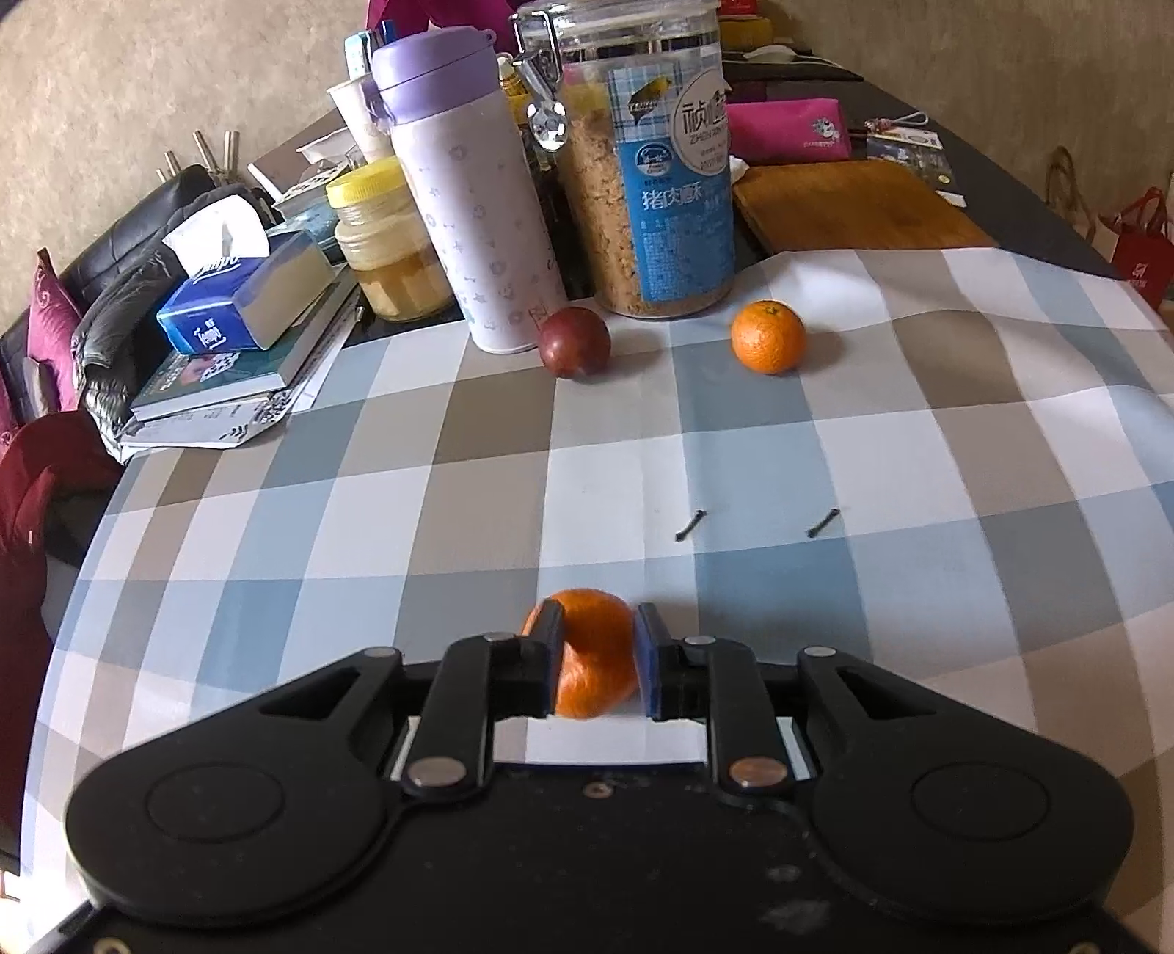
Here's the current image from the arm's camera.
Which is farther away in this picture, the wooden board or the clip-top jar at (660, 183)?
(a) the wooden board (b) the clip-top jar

(a)

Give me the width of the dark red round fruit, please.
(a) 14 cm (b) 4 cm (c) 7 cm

(b)

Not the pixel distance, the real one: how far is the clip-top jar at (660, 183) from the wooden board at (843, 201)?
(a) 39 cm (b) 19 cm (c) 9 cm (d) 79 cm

(b)

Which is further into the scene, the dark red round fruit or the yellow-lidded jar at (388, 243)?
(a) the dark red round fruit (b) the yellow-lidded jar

(b)

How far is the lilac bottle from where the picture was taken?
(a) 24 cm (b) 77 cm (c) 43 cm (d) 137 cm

(a)

